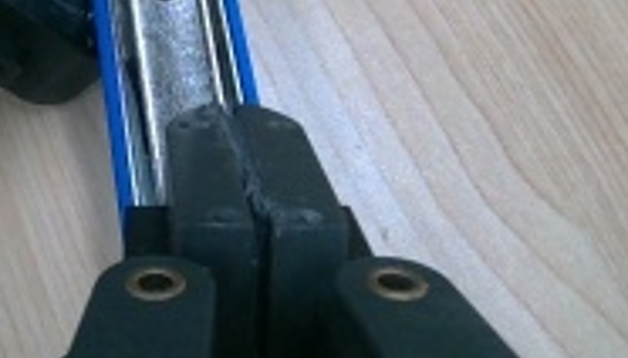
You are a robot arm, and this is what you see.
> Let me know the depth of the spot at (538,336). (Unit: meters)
0.15 meters
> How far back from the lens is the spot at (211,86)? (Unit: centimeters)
11 centimeters
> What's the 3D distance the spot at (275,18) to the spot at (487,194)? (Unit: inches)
2 inches
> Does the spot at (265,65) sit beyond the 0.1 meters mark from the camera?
Yes
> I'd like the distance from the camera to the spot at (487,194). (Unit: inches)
6 inches
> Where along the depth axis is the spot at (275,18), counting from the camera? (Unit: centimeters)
17 centimeters
